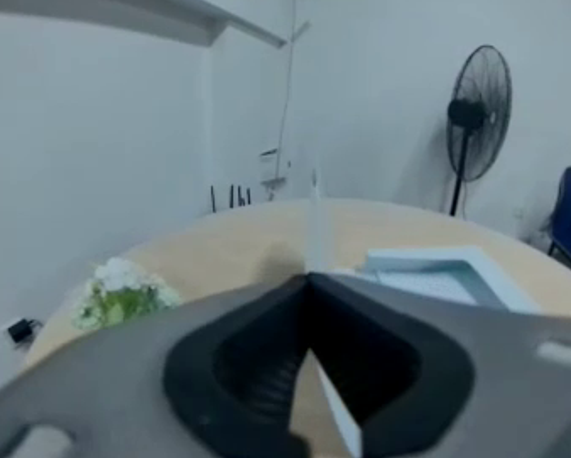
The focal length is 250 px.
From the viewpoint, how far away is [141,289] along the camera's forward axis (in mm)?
326

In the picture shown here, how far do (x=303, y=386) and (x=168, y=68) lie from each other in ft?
3.695

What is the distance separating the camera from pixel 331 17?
128.8cm

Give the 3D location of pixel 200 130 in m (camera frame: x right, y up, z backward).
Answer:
(-0.430, 0.467, -1.164)

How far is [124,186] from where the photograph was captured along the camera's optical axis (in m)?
0.876

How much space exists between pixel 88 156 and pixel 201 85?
64.5 cm

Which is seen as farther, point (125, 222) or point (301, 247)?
point (125, 222)

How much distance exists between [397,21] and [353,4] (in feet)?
1.050

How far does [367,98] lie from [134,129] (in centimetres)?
138.5

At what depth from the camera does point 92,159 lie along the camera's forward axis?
72.1 cm

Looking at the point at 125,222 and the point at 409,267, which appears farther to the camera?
the point at 125,222

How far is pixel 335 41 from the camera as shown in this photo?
136.0 centimetres

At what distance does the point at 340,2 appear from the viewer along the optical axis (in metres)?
1.217

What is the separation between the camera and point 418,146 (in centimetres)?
149.9

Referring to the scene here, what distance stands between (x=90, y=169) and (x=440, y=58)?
1.897 metres

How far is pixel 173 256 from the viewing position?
512 millimetres

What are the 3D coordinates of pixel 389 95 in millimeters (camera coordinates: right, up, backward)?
(683, 833, -1412)

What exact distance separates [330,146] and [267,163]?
1.538 feet

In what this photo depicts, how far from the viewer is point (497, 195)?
1443mm

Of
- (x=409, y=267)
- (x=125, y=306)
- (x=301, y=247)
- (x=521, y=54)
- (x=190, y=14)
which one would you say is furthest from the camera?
(x=521, y=54)

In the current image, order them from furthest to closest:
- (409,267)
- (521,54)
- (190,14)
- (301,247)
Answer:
(521,54) > (190,14) > (301,247) > (409,267)

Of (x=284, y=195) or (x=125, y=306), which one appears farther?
(x=284, y=195)

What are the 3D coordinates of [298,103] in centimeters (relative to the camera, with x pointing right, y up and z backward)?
(8.8, 88.0, -165.7)
